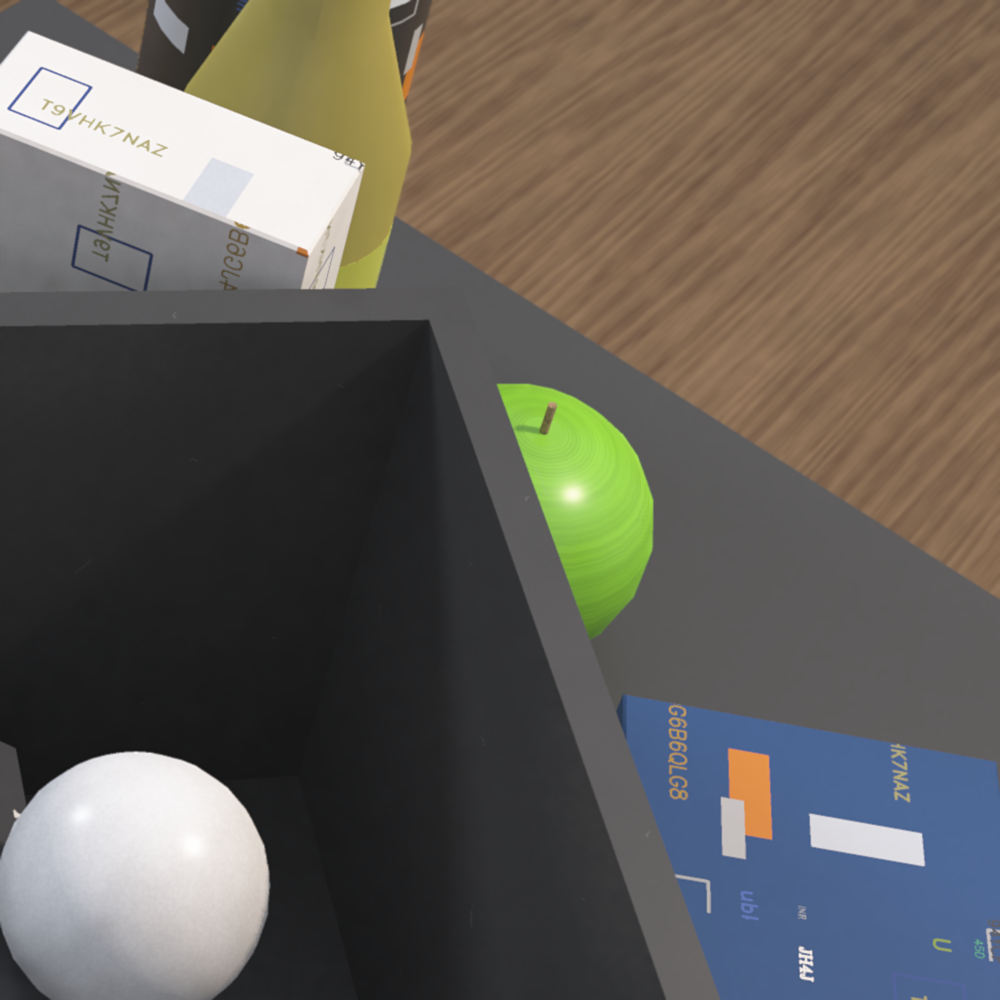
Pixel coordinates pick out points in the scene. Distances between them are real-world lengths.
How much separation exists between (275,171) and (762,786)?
19.6 centimetres

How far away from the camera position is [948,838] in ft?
2.293

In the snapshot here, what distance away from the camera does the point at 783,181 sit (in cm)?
255.9

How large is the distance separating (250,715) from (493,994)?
14.1 cm

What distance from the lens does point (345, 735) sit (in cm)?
70.0

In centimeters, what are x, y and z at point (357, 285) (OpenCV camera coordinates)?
(-3.7, -5.6, 72.8)

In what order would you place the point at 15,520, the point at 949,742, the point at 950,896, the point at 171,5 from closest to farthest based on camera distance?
the point at 15,520 < the point at 950,896 < the point at 171,5 < the point at 949,742

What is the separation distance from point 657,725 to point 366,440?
0.112 metres

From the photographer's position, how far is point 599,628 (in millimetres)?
770

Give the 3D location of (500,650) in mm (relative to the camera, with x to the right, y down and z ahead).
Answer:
(0, 32, 590)

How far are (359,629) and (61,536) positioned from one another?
80mm

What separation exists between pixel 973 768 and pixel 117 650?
0.721 ft

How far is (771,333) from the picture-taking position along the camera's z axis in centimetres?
240.6

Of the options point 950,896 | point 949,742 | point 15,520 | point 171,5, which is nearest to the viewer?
point 15,520

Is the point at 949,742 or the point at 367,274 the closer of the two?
the point at 367,274

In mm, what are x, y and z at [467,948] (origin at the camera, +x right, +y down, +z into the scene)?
(-7, 99, 618)

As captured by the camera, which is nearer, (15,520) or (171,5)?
(15,520)

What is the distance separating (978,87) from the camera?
273.7 cm

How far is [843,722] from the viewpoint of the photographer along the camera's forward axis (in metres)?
0.806

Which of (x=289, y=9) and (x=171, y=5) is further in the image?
(x=171, y=5)

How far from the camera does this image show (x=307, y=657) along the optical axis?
0.706 m

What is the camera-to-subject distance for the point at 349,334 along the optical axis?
2.046 feet

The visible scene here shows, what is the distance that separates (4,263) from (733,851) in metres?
0.224
